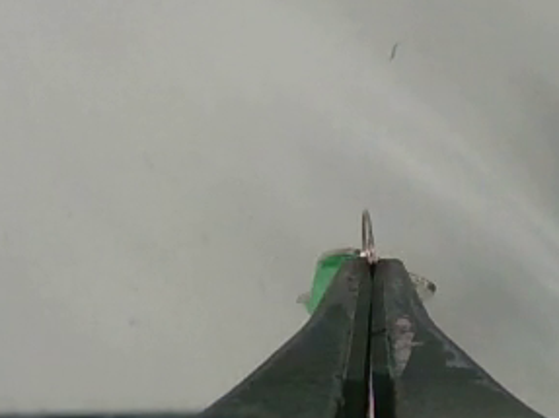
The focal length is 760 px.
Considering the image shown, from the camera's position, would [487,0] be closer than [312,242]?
No

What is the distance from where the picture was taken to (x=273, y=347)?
0.295 meters

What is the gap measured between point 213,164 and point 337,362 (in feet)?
0.814

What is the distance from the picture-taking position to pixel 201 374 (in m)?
0.294

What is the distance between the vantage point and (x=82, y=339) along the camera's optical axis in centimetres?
30.8

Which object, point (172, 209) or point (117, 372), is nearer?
point (117, 372)

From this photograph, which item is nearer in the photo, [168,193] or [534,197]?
[534,197]

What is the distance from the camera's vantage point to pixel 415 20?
359 millimetres

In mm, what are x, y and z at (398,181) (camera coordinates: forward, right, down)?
(320, 51, -12)

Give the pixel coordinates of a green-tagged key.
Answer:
(318, 282)

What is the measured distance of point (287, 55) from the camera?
36.0 cm

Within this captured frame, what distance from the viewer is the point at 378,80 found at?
1.135 ft

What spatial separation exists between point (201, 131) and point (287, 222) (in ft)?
0.202

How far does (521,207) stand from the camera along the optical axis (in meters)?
0.306

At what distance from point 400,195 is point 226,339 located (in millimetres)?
91

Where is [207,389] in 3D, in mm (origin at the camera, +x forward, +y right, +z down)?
(291, -26, 67)

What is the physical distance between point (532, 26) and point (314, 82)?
0.355 ft

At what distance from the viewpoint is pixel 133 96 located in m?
0.360
